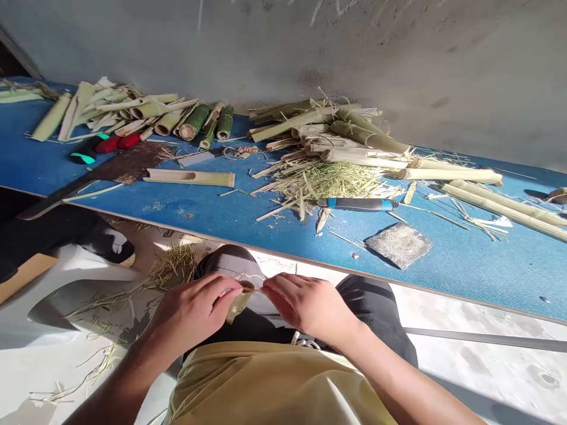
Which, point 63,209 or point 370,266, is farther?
point 63,209

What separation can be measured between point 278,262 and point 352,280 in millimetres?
605

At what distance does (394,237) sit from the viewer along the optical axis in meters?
0.35

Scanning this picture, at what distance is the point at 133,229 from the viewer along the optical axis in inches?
43.93

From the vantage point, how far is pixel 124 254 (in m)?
0.85

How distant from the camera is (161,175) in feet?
1.10

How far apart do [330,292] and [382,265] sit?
10.8cm

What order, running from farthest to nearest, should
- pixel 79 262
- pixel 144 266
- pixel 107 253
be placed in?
1. pixel 144 266
2. pixel 107 253
3. pixel 79 262

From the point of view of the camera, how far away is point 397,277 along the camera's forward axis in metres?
0.30

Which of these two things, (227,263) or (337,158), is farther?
(227,263)

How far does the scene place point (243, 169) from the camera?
41.9 centimetres

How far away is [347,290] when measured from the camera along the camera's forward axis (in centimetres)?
58.6

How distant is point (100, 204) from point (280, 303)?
36.1cm

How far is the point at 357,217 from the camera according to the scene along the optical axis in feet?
1.24

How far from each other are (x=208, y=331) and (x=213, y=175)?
12.51 inches

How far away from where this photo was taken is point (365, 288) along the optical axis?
59.0 centimetres

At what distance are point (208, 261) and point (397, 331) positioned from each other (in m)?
0.54

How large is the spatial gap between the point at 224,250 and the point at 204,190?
0.31m

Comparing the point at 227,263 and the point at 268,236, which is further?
the point at 227,263

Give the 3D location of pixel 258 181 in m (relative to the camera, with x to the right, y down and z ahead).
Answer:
(-0.055, -0.087, 0.396)

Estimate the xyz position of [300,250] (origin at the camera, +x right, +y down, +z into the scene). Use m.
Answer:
(0.024, 0.079, 0.300)

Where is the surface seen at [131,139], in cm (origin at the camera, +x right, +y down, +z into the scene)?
(-35.9, -22.7, 40.1)

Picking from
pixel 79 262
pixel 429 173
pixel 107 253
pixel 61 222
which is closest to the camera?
pixel 429 173
